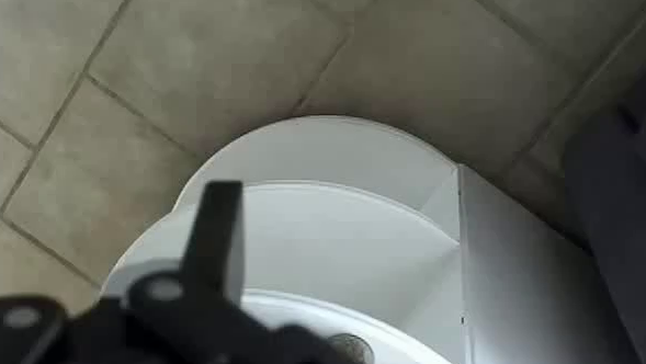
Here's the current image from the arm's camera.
camera range to the surface at (x=360, y=237): 35.0 inches
the surface at (x=532, y=242) depth (from camera): 41.7 inches
the surface at (x=498, y=65) distance from viewpoint: 44.4 inches
spatial distance the surface at (x=536, y=101) to the surface at (x=498, y=65): 2.9 inches
Euclidean distance the surface at (x=532, y=242) to the surface at (x=360, y=237): 11.3 inches
the surface at (x=54, y=239) vs the surface at (x=403, y=283) nearer: The surface at (x=403, y=283)
dist the surface at (x=57, y=86) to the surface at (x=54, y=239): 10.5 inches
the surface at (x=536, y=101) depth value: 44.6 inches
